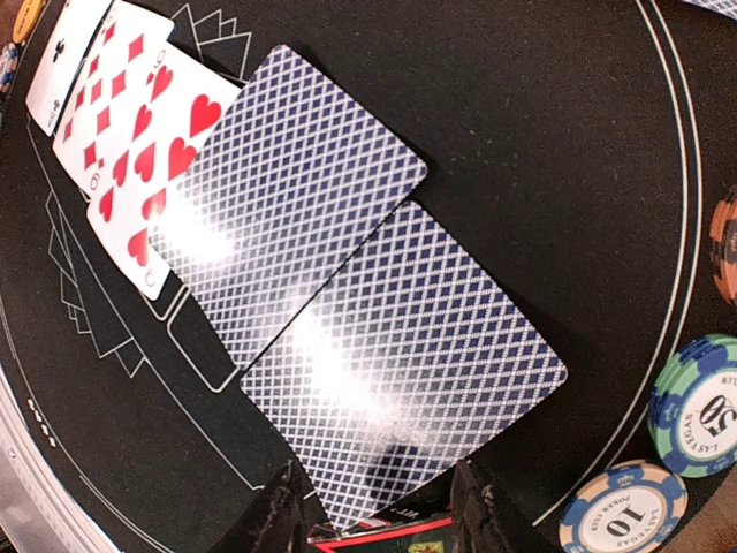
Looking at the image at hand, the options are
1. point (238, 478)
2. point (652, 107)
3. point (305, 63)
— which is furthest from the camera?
point (238, 478)

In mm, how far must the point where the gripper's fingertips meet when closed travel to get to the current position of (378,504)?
19

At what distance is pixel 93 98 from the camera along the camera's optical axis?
0.136 meters

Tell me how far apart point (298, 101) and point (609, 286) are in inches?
3.93

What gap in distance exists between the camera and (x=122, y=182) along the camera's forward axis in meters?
0.131

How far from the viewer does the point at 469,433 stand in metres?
0.094

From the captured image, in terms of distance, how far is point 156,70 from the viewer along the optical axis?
0.122 m

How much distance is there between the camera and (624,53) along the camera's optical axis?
7.9cm

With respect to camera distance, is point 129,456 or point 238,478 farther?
point 129,456

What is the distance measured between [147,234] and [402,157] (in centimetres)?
9.8

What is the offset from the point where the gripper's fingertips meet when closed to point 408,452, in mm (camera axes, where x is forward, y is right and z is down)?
(8, 8, -5)

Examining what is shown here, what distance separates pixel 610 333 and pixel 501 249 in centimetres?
3.8

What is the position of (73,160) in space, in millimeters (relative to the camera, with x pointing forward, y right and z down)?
(144, -145, -54)

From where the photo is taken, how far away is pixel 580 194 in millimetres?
88

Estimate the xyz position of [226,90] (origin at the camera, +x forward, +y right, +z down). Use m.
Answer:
(0.112, -0.048, -0.060)

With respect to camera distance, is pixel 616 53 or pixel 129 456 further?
pixel 129 456

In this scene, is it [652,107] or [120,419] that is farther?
[120,419]

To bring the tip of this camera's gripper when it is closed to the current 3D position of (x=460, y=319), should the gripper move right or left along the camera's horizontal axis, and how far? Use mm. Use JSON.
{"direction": "right", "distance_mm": 20}

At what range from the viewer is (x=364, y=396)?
10.6 cm

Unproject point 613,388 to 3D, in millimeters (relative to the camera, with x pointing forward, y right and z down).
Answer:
(90, 65, 31)

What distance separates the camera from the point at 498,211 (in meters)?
0.095

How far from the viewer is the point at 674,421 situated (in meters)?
0.076

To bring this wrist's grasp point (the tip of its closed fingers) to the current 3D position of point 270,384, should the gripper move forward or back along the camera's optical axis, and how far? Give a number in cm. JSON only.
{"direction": "forward", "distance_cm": 2.7}

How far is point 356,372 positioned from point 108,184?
5.04 inches

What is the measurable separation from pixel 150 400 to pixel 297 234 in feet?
0.345

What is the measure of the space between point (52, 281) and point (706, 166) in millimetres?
280

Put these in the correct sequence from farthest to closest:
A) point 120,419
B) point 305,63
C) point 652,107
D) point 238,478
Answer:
1. point 120,419
2. point 238,478
3. point 305,63
4. point 652,107
